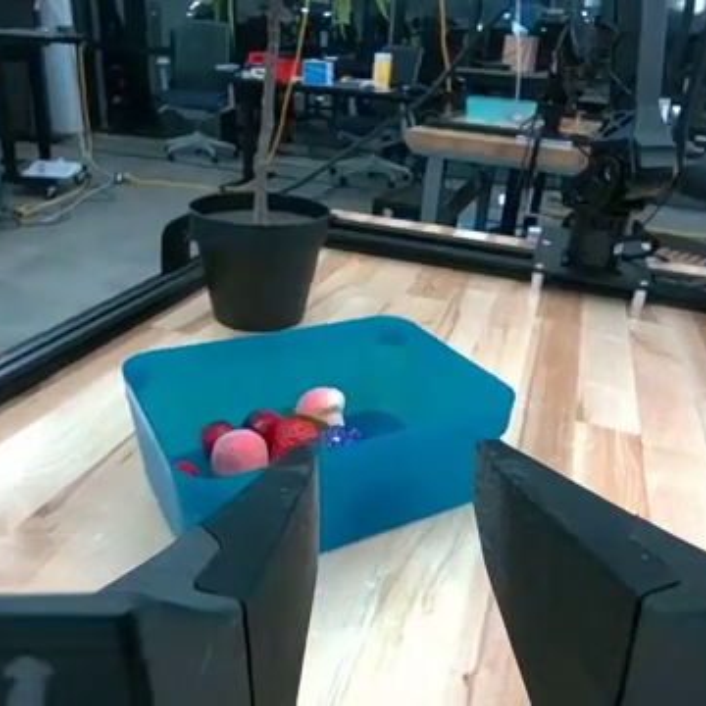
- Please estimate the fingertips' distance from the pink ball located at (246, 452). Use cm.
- 24.3 centimetres in a straight line.
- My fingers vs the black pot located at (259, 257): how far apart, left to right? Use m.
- Something like 0.072 metres to the left.
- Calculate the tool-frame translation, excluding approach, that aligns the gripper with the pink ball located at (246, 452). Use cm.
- Go 5.8 centimetres to the left and 10.9 centimetres down.
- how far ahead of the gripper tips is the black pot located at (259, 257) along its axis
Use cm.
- It's 41.7 centimetres.
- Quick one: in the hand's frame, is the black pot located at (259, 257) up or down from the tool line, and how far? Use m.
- Move 0.043 metres down.
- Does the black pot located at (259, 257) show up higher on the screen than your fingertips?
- Yes.
